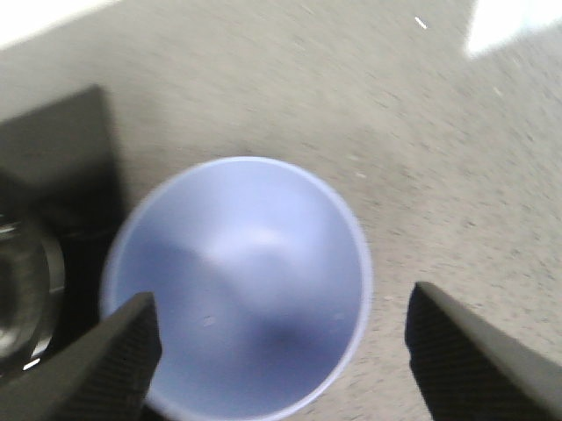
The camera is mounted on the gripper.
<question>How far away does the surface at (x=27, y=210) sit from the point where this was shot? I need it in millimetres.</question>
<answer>356 mm from the camera.</answer>
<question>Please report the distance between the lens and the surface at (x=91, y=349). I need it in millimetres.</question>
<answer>Maybe 84 mm.</answer>
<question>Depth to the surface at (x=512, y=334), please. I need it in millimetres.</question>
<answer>About 260 mm from the camera.</answer>
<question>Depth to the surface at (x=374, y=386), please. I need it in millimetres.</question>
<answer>The camera is 264 mm from the surface at (x=374, y=386).</answer>
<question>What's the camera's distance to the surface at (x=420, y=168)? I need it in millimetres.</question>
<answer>Roughly 312 mm.</answer>
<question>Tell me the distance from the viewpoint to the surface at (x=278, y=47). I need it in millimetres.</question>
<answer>The surface at (x=278, y=47) sits about 382 mm away.</answer>
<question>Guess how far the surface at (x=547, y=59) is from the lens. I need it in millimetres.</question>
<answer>Close to 326 mm.</answer>
